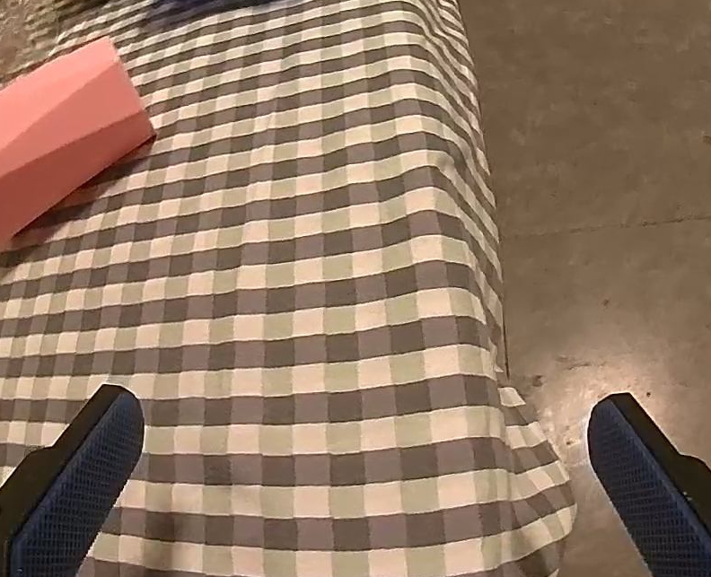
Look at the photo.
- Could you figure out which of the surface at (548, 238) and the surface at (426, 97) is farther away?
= surface at (548, 238)
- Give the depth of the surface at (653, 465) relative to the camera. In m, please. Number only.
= 0.081
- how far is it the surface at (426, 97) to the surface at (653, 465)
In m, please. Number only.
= 0.170
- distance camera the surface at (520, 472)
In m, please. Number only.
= 0.175
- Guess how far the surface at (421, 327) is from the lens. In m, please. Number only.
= 0.164
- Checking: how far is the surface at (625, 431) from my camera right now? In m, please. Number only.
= 0.093
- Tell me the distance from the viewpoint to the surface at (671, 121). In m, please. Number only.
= 0.778
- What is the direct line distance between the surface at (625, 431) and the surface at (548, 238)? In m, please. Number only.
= 0.692
